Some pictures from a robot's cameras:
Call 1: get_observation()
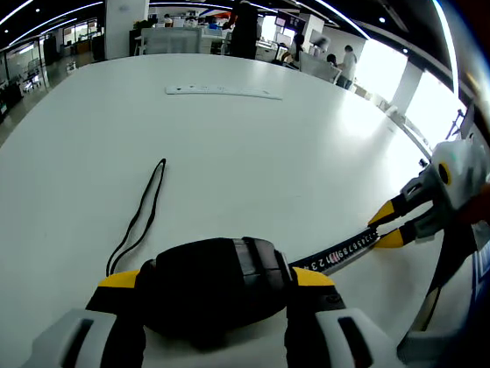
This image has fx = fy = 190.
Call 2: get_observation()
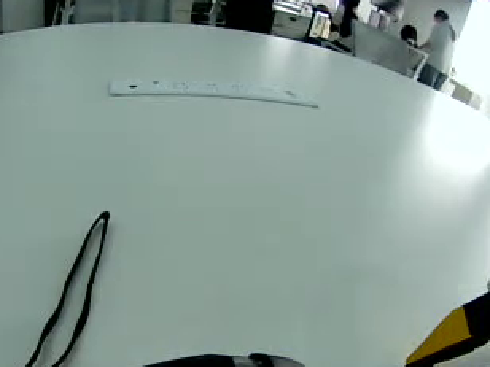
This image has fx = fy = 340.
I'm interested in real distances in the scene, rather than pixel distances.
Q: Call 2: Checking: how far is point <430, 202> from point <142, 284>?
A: Straight line: 0.329 m.
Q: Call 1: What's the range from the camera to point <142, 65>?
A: It's 0.496 m away.
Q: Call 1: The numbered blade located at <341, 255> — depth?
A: Its depth is about 0.169 m.
